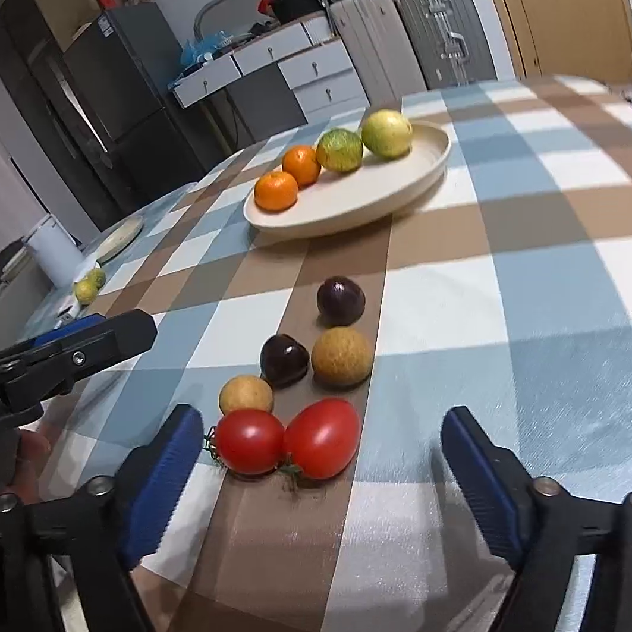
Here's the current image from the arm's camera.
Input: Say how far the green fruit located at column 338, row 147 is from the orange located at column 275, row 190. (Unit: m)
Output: My estimate is 0.073 meters.
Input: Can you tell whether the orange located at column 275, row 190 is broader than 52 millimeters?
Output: no
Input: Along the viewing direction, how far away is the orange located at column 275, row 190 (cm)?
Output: Looks like 32.3 centimeters.
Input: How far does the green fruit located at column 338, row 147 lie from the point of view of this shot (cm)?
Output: The green fruit located at column 338, row 147 sits about 31.6 centimeters away.
